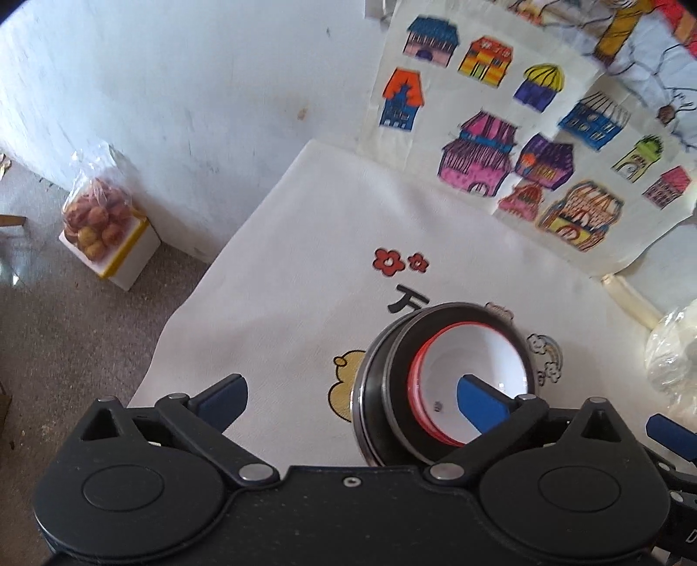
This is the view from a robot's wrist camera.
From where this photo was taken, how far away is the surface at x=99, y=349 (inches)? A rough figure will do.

That's 32 in.

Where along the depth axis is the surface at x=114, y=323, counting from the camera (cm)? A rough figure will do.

Looks like 86 cm.

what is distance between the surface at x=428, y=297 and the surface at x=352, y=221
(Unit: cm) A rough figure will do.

Estimated: 11 cm.

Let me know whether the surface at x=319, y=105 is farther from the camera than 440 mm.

No.

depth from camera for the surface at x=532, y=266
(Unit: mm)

I'd say 334 mm.

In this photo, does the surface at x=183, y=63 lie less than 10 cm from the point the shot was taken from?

No.

